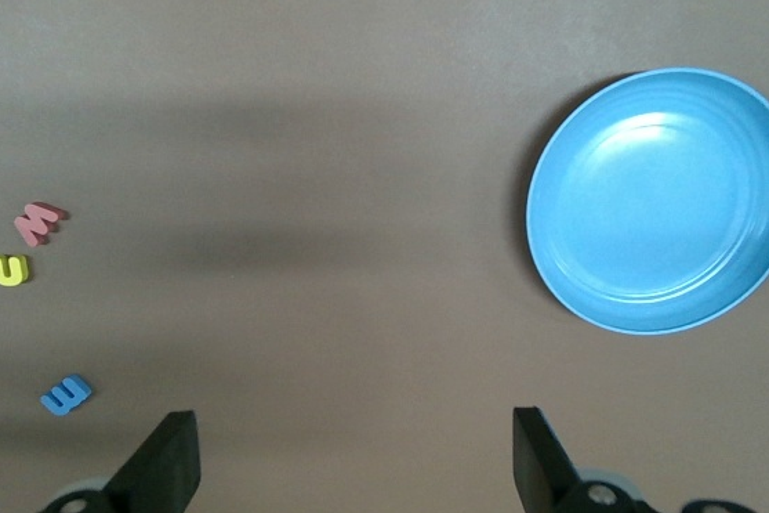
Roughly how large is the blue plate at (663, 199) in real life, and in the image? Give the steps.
Physical size ≈ 19.6 cm
Edges: (562, 302), (765, 100)
Size in the image = √((765 - 562)² + (302 - 100)²) = 286 px
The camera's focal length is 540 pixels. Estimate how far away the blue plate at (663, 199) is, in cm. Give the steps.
Depth = focal length · physical size / size in the image = 540 · 19.6 / 286 = 37.0 cm
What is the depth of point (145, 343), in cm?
44.0
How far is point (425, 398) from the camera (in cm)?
45.2
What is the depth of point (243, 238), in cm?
41.7
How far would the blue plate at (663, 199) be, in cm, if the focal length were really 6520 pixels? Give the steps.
Depth = focal length · physical size / size in the image = 6520 · 19.6 / 286 = 446.8 cm
